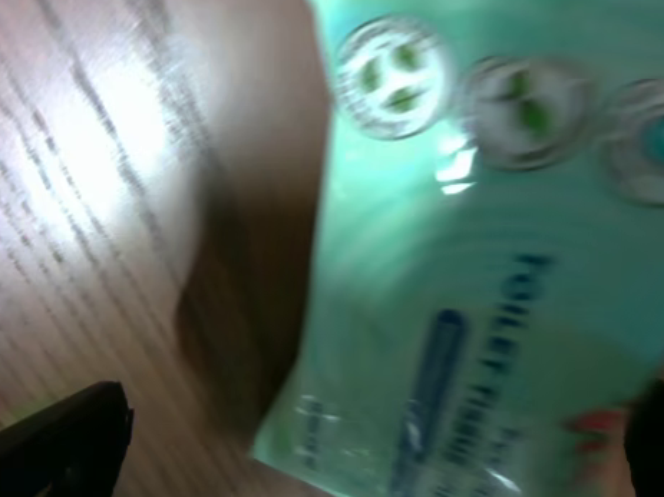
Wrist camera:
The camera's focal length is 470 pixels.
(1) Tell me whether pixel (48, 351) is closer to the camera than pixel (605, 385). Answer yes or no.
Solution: no
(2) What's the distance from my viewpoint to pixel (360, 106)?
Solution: 6.1 cm
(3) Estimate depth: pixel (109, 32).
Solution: 8.7 cm
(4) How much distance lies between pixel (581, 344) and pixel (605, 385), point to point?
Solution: 0.7 cm
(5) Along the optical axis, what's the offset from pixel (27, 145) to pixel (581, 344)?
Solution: -3.5 cm
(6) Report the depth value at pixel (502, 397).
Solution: 6.8 cm
